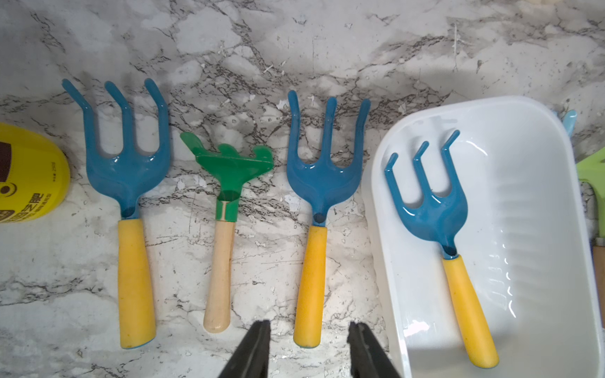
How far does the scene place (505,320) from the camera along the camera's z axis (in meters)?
0.24

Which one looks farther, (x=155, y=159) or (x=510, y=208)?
(x=510, y=208)

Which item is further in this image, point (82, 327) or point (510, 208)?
point (510, 208)

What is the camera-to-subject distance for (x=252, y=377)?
7.2 cm

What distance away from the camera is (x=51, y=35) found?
0.22 meters

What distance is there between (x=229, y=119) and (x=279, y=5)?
4.61 inches

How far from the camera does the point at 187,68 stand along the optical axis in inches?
9.07

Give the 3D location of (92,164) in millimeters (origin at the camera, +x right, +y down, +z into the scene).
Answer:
(-187, -20, 214)

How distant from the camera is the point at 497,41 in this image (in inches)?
10.04

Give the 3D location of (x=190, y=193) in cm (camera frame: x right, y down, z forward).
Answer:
(-10.6, 0.5, 22.5)

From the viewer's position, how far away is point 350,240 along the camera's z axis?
9.21 inches

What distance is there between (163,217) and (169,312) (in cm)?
8.4

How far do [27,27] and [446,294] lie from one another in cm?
46.0

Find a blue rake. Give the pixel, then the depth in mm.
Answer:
(324,181), 225 mm

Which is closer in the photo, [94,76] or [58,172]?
[58,172]

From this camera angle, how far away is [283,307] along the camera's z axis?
8.93 inches

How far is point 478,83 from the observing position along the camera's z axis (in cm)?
25.2

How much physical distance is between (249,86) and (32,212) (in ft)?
0.66
